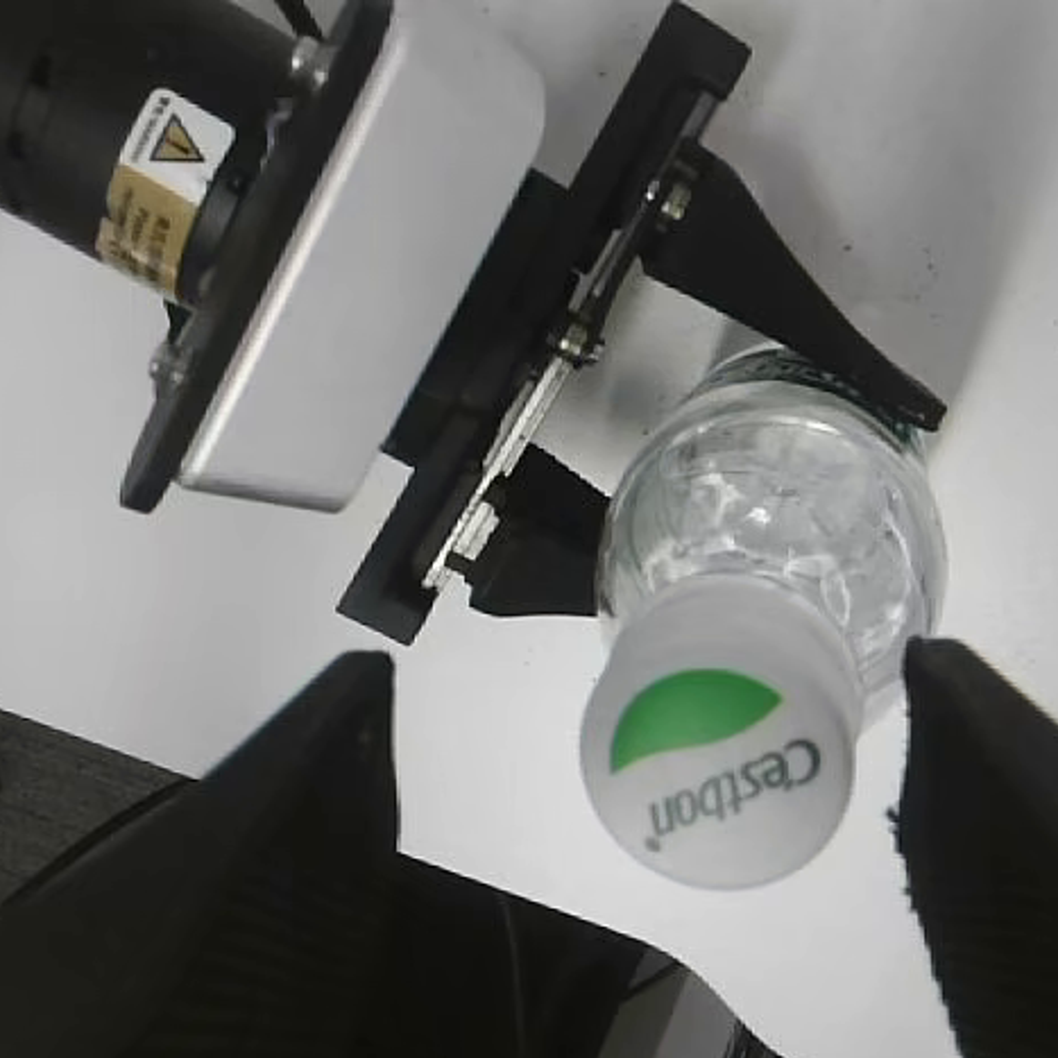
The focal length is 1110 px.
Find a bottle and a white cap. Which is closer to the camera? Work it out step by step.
Bottle: pixel (773, 556), depth ≈ 15.8 cm
White cap: pixel (723, 719), depth ≈ 11.6 cm
Compare the depths: 11.6 < 15.8
Answer: white cap
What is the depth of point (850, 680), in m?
0.12
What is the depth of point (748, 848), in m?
0.12
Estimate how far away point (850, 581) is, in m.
0.16
